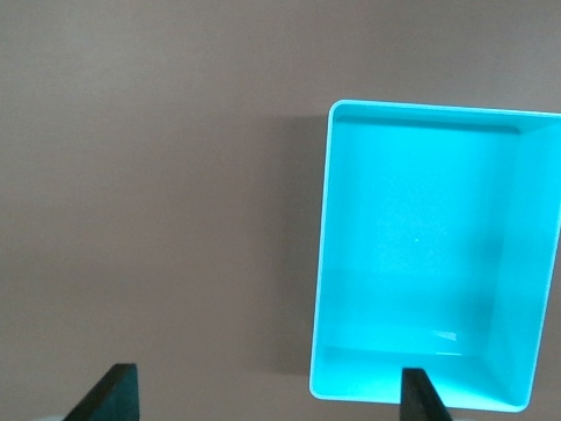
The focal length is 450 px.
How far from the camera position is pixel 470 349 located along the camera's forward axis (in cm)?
57.0

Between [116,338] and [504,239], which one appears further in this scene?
[116,338]

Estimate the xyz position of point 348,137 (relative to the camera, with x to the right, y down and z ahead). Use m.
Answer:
(0.081, -0.087, 0.532)

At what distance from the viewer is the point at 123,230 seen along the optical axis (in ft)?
1.89

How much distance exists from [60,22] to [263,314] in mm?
429

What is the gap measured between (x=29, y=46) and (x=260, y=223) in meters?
0.34

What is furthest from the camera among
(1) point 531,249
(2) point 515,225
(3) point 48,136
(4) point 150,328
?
(4) point 150,328

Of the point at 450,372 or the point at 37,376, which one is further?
the point at 37,376

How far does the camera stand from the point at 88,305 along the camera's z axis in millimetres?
598

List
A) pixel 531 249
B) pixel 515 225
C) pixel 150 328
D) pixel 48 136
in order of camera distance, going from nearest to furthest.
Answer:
pixel 531 249
pixel 515 225
pixel 48 136
pixel 150 328

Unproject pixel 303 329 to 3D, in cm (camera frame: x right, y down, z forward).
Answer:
(3.0, 15.5, 58.2)

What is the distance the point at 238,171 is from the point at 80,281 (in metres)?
0.25

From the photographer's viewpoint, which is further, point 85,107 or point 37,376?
point 37,376

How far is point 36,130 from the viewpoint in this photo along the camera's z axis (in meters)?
0.56

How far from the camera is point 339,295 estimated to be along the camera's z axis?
0.57 metres

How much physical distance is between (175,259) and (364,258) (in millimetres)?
239

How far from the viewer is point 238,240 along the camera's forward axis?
56.6 centimetres

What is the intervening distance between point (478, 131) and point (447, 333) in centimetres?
25.8

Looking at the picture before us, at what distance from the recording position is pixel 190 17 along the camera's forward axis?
0.52 m

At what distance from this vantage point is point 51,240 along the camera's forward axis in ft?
1.92

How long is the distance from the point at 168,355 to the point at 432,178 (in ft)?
1.35

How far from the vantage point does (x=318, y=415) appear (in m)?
0.60

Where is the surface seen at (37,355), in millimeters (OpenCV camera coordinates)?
(-327, 196, 617)
